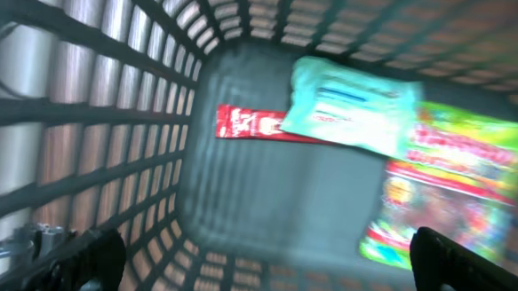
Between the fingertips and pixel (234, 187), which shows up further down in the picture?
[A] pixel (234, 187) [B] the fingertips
B
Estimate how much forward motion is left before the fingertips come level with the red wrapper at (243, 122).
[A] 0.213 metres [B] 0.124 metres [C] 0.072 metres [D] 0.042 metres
A
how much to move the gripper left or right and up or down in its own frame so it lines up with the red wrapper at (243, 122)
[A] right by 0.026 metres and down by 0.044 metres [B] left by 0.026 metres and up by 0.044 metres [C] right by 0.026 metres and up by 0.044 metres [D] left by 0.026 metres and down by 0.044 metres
D
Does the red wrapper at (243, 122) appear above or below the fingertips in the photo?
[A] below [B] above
B
